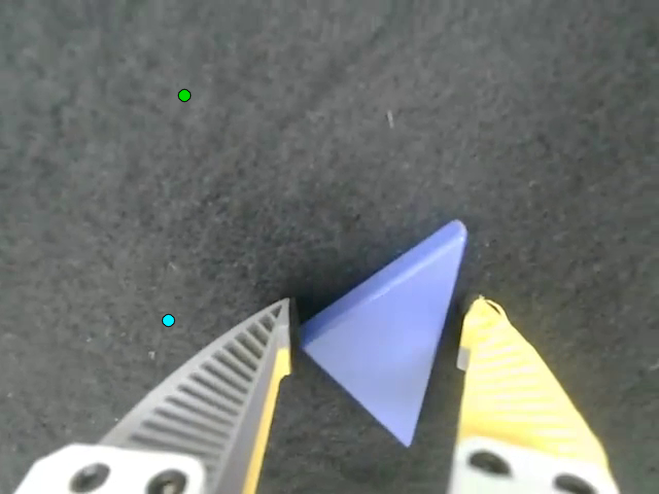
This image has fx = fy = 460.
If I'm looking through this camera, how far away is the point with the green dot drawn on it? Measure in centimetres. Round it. 10
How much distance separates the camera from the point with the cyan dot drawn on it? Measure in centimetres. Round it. 12
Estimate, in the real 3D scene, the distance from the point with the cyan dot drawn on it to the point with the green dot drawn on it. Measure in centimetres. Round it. 6
